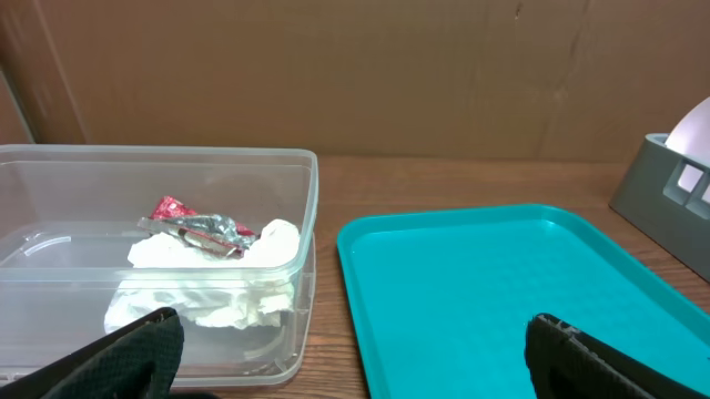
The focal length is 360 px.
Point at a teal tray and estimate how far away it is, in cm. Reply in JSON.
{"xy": [455, 273], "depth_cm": 36.6}
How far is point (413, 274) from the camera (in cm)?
36.2
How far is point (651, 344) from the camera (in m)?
0.297
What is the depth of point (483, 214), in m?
0.447
